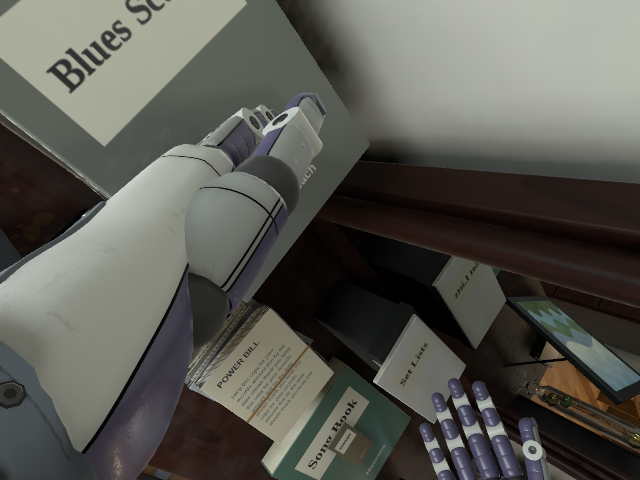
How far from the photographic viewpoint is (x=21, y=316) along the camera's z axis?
6.8 centimetres

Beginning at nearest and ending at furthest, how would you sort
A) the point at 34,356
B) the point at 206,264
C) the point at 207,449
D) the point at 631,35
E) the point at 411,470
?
the point at 34,356
the point at 206,264
the point at 631,35
the point at 207,449
the point at 411,470

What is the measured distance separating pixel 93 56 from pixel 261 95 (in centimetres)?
10.3

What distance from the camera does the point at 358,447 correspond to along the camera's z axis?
796 mm

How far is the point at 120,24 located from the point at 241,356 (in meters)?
0.38

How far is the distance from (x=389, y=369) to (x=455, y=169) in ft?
1.12

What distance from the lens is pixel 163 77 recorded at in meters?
0.24

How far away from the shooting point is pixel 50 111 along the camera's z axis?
0.703 ft

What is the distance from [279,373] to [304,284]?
179 mm

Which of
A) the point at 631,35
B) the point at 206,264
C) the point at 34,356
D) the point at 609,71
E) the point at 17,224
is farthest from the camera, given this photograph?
the point at 17,224

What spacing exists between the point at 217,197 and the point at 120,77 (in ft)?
0.56

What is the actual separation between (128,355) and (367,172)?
0.38m

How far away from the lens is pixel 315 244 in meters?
0.69

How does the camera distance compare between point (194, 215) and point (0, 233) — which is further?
point (0, 233)

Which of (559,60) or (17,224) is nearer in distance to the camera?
(559,60)

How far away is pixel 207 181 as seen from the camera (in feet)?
0.39

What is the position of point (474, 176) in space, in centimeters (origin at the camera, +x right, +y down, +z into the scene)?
(12.9, -5.3, 33.8)

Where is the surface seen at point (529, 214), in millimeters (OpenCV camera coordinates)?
(147, -18, 286)

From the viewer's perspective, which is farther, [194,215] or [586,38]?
[586,38]

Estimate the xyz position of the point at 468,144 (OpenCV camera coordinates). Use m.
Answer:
(0.129, -0.083, 0.354)

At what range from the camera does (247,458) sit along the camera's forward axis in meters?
0.69

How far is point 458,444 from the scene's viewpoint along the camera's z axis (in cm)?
40.8

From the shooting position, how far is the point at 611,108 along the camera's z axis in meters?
0.25
